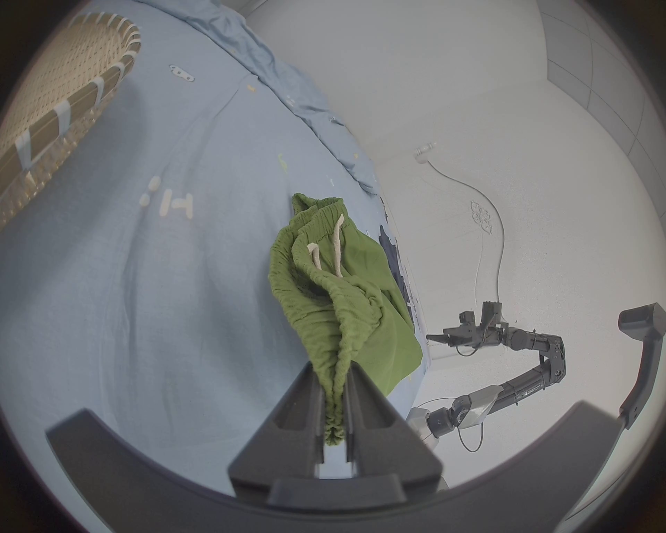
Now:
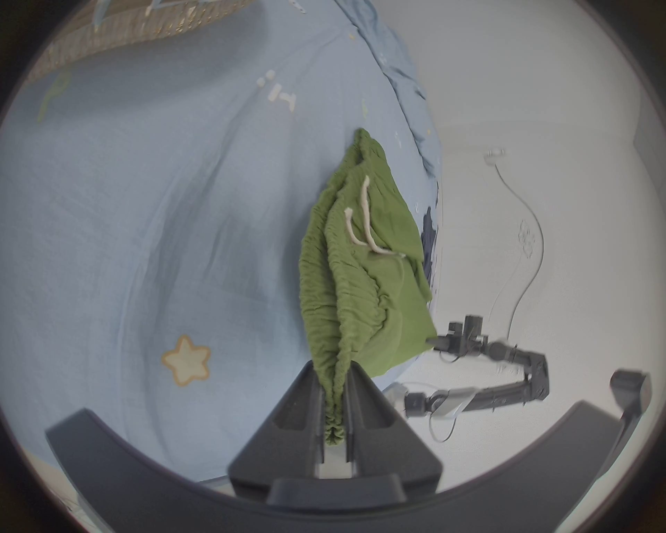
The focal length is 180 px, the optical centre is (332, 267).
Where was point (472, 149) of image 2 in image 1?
[402, 154]
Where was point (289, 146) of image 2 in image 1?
[201, 262]
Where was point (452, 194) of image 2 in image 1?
[398, 203]
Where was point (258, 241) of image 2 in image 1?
[208, 387]
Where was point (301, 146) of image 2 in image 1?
[216, 253]
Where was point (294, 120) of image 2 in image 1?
[199, 225]
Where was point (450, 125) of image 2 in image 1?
[374, 138]
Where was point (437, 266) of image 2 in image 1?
[409, 276]
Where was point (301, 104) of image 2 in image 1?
[203, 199]
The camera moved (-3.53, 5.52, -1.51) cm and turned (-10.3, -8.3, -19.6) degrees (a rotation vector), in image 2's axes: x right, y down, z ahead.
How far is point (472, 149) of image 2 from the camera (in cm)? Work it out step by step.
Same point in image 1: (402, 154)
Lens distortion: too large to triangulate
Estimated depth ≈ 99.0 cm
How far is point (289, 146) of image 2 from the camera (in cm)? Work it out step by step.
Same point in image 1: (201, 262)
Lens distortion: too large to triangulate
Estimated depth ≈ 15.1 cm
